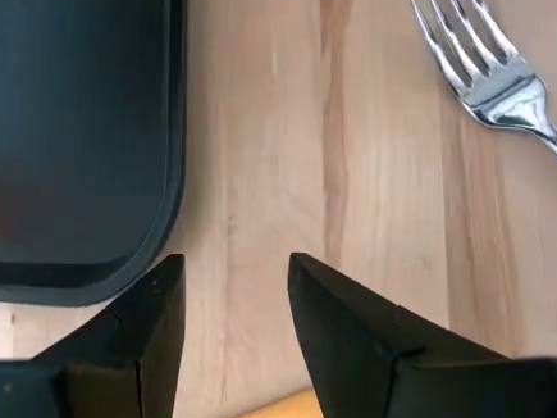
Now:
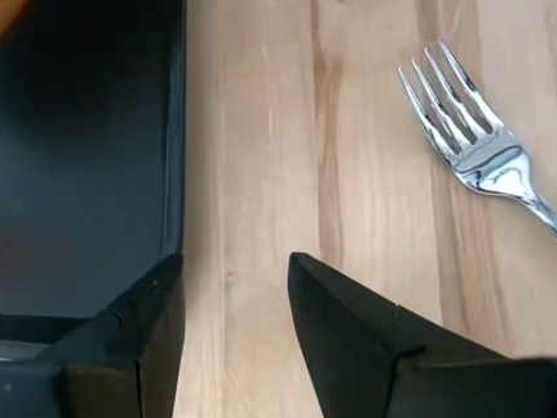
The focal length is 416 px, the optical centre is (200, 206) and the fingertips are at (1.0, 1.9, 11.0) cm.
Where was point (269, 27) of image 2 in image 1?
out of view
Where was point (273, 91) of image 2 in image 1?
[277, 29]
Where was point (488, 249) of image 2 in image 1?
[498, 185]
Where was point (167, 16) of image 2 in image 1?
out of view
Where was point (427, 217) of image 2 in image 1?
[434, 154]
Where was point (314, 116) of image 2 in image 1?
[320, 54]
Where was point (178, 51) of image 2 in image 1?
out of view
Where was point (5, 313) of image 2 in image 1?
[11, 261]
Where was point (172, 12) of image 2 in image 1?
out of view
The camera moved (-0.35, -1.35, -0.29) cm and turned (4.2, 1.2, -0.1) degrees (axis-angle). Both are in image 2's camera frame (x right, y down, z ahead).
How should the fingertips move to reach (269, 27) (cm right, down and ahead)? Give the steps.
In image 1: out of view, so can't triangulate
Estimated depth ~ 22.2 cm
Right of the camera = (x - centre x) * depth / focal length = (269 - 200) * 22.2 / 416 = 3.7 cm
Down from the camera = (y - centre y) * depth / focal length = (27 - 206) * 22.2 / 416 = -9.6 cm
From the fingertips = (right, down, depth) - fingertips = (3.7, -9.6, 22.2) - (1.0, 1.9, 11.0) = (2.7, -11.5, 11.2) cm
Would closing now pinch that exact spot? no
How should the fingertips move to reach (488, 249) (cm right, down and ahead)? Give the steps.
In image 1: (498, 185)
Lens distortion: small
Corrected for the turn = (498, 185) rotated by (-4.2, -1.2, 0.1) degrees = (485, 216)
Disparity in y = 216 - 249 = -33 px
Pixels from centre = 216 - 206 = 10 px
Depth = (focal length * move down - pixels from centre * move ahead) / disparity = (416 * (-1.35) - 10 * (-0.29)) / (-33) = (-561.6 - (-2.9)) / (-33) = -558.7 / (-33) = 16.9 cm
Right of the camera = (x - centre x) * depth / focal length = (488 - 200) * 16.9 / 416 = 11.7 cm
Down from the camera = (y - centre y) * depth / focal length = (249 - 206) * 16.9 / 416 = 1.7 cm
From the fingertips = (right, down, depth) - fingertips = (11.7, 1.7, 16.9) - (1.0, 1.9, 11.0) = (10.7, -0.2, 5.9) cm
Would closing now pinch that exact spot? no
